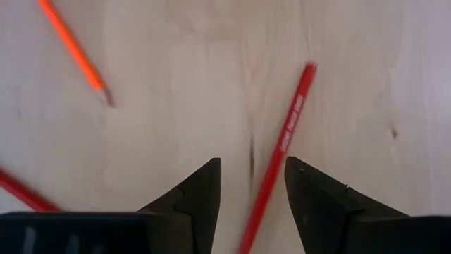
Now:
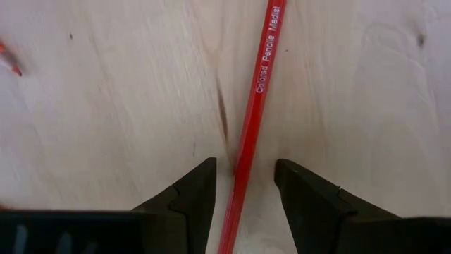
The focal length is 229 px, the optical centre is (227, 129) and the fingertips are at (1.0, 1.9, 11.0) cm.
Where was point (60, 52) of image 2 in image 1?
[142, 97]
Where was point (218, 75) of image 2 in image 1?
[252, 132]
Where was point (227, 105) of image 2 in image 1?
[256, 157]
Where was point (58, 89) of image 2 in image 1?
[133, 120]
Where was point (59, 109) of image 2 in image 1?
[130, 134]
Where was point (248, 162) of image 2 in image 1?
[265, 195]
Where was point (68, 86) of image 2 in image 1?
[142, 119]
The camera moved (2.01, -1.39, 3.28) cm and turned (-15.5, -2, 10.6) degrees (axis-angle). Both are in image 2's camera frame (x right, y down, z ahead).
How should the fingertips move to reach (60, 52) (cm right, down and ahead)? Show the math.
Match in image 1: (142, 97)
Lens distortion: small
Corrected for the turn = (142, 97) rotated by (15.5, 2, -10.6) degrees = (135, 48)
Shift in x = 135 - 60 = 75 px
Pixels from centre = 135 - 227 = -92 px
Depth = (focal length × move right - pixels from centre × move ahead) / shift = (229 × 2.01 - (-92) × 3.28) / 75 = (460.29 - (-301.76)) / 75 = 762.05 / 75 = 10.2 cm
Right of the camera ≈ -7.6 cm
Down from the camera ≈ -3.5 cm
Offset = (right, down, depth) - fingertips = (-7.6, -3.5, 10.2) - (1.0, 1.9, 11.0) = (-8.6, -5.4, -0.8) cm
Would the fingertips close on that exact spot? no
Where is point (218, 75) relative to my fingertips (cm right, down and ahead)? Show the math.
Match in image 1: (252, 132)
Lens distortion: small
Corrected for the turn = (252, 132) rotated by (15.5, 2, -10.6) degrees = (255, 63)
Shift in x = 255 - 218 = 37 px
Pixels from centre = 255 - 227 = 28 px
Depth = (focal length × move right - pixels from centre × move ahead) / shift = (229 × 2.01 - 28 × 3.28) / 37 = (460.29 - 91.84) / 37 = 368.45 / 37 = 10.0 cm
Right of the camera = (x - centre x) × depth / focal length = (218 - 227) × 10.0 / 229 = -0.4 cm
Down from the camera = (y - centre y) × depth / focal length = (75 - 129) × 10.0 / 229 = -2.4 cm
Offset = (right, down, depth) - fingertips = (-0.4, -2.4, 10.0) - (1.0, 1.9, 11.0) = (-1.4, -4.3, -1.0) cm
Would the fingertips close on that exact spot? no
